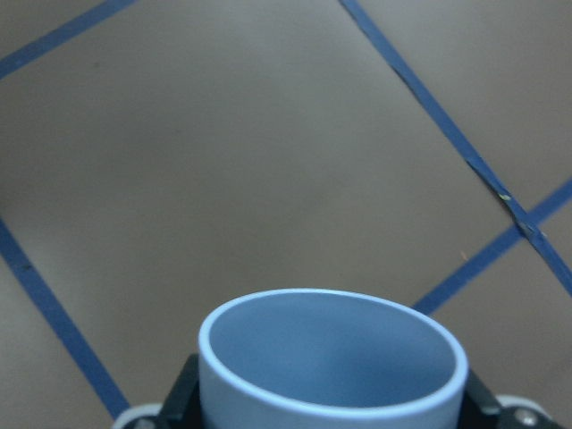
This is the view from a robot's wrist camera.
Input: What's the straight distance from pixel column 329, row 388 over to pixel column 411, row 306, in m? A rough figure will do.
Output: 0.09
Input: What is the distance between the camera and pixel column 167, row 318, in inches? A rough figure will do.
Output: 8
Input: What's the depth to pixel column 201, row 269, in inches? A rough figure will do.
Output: 9
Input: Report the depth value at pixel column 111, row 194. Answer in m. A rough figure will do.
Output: 0.22
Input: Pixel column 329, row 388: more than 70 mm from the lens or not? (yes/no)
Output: yes
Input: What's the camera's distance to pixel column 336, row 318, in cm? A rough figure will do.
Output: 16
